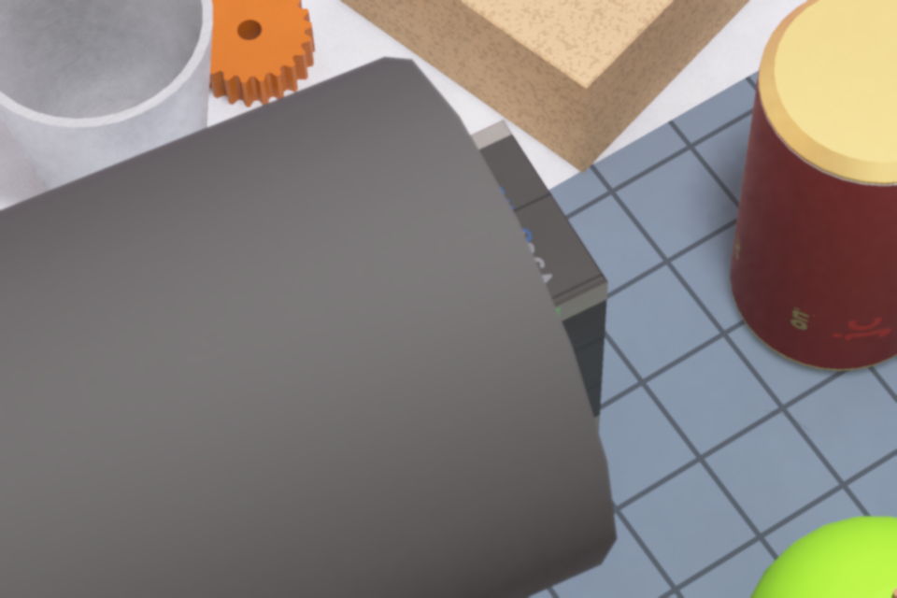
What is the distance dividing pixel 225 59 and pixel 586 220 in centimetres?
13.1

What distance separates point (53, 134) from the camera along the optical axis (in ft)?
2.52

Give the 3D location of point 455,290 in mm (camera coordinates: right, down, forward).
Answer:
(1, -1, 395)

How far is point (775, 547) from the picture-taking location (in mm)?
783

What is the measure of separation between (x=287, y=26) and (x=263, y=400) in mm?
484

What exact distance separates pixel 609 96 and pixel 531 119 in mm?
33

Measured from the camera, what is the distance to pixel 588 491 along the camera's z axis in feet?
1.34

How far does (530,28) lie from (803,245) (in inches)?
4.81

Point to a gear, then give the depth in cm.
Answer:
[259,49], 85.6 cm

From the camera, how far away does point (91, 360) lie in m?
0.39

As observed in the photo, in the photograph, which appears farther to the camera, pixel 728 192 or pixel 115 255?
pixel 728 192

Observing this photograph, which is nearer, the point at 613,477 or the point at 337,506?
the point at 337,506

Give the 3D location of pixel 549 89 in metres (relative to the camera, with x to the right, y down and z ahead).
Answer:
(0.032, -0.067, 0.819)

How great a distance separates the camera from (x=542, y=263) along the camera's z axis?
2.258 feet

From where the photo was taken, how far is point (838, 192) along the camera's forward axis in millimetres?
715

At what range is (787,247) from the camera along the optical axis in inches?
29.70

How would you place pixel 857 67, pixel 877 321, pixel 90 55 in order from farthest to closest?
pixel 90 55 → pixel 877 321 → pixel 857 67

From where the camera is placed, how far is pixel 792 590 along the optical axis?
2.327 ft
